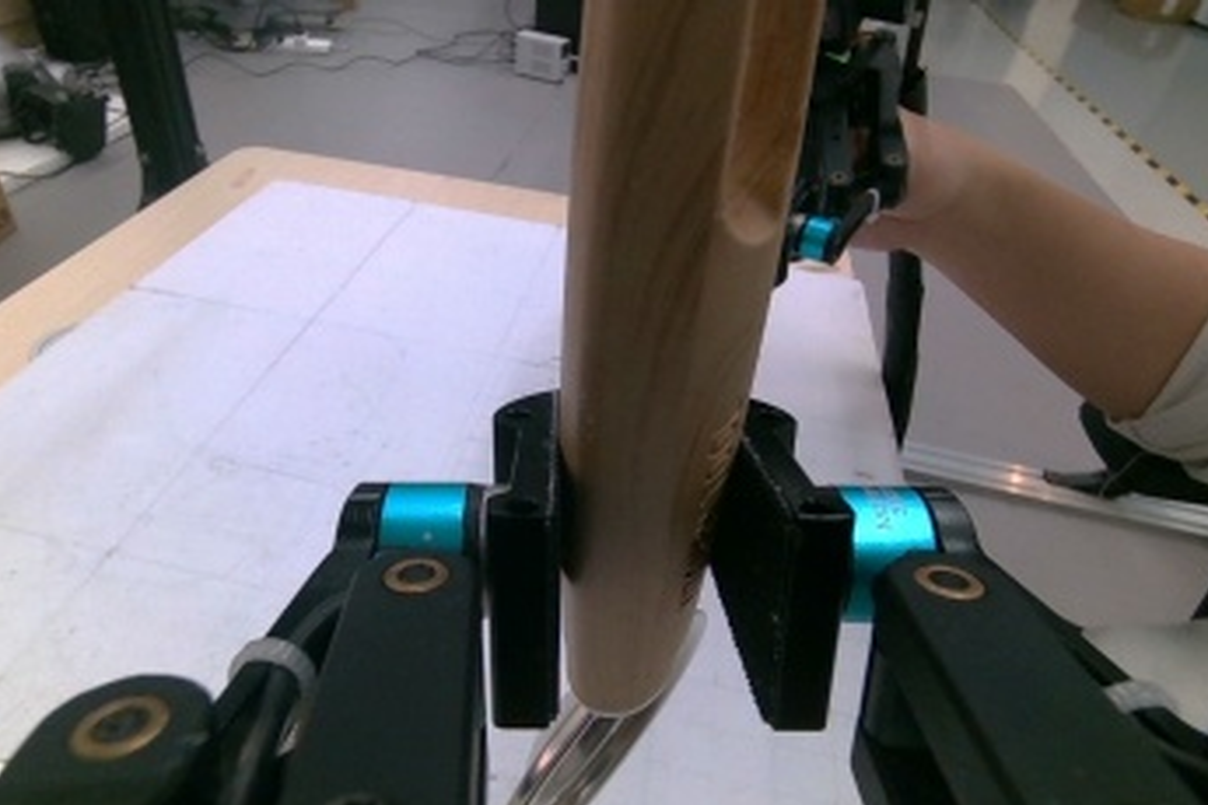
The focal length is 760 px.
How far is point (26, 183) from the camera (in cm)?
196.0
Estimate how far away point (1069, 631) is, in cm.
6.9
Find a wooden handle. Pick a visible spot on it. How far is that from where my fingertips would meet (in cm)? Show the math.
Where the fingertips would meet: at (629, 470), depth ≈ 11.4 cm
Wooden handle: at (695, 78), depth ≈ 6.2 cm
Ahead = object depth − fingertip depth = 6.2 − 11.4 = -5.2 cm
Right of the fingertips ≈ 0.1 cm
Down from the fingertips ≈ -3.6 cm
Distance = √(ahead² + right² + down²) = √((-5.2)² + 0.1² + (-3.6)²) = 6.3 cm
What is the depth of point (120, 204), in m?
1.92
